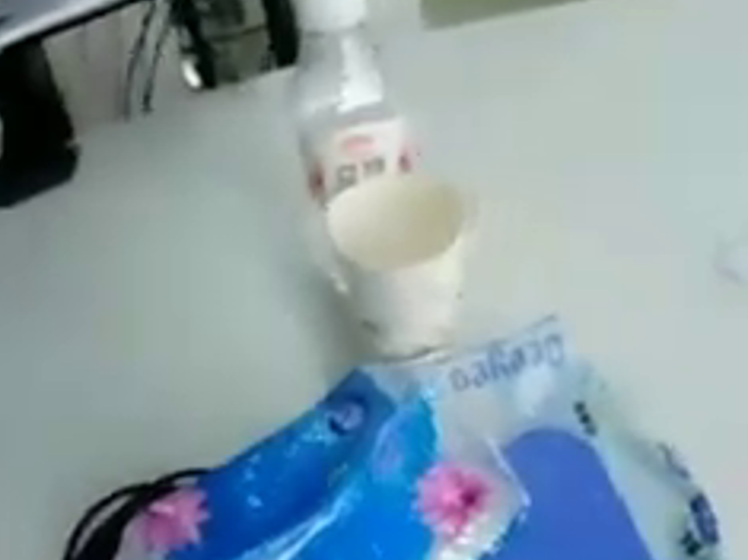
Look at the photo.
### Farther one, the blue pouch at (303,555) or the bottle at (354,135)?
The more distant is the bottle.

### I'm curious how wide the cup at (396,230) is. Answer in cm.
Somewhere near 5.4 cm.

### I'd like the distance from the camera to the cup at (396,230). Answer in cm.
31.0 cm.

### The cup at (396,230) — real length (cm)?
Estimated 8.8 cm.

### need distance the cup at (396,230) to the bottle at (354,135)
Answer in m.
approx 0.052 m

